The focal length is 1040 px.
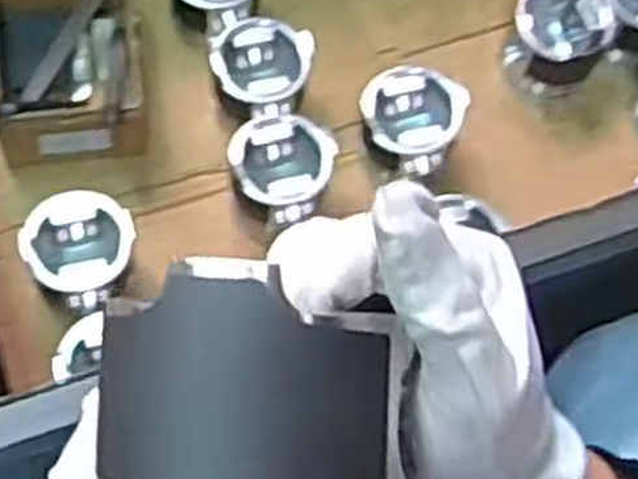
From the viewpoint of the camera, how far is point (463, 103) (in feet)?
3.40

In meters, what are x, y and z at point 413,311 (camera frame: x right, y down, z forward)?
(0.025, 0.019, 0.280)

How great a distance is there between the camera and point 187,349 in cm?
29.4

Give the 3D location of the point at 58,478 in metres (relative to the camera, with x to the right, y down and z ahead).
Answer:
(-0.087, 0.080, 0.341)

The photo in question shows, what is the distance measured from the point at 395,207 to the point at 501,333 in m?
0.05

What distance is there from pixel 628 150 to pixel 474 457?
89.1cm

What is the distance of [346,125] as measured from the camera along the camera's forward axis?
111.6 centimetres

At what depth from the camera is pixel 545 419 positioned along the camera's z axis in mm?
336

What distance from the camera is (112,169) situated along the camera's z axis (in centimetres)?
106.9

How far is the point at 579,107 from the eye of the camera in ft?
3.75

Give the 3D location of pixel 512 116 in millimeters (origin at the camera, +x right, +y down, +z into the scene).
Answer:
(209, -134, 1146)

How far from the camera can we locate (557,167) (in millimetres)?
1145

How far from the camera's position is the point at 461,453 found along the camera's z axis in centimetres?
30.4

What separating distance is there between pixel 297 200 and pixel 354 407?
0.70 metres

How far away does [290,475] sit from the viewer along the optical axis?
0.987 ft
